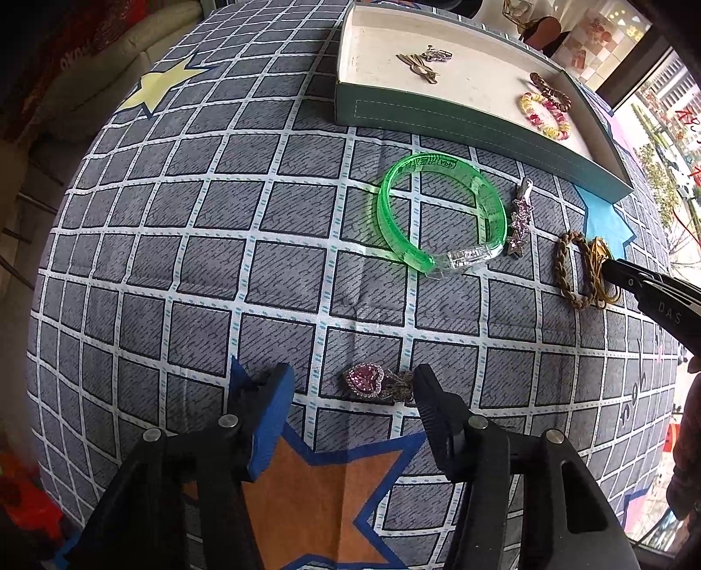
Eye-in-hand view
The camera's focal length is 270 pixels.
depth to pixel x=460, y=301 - 13.6 centimeters
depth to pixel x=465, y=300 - 13.6 centimeters
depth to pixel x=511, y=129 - 13.0 centimeters
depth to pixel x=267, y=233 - 13.4 centimeters
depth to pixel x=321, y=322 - 12.9 centimeters
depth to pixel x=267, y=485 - 11.2 centimeters
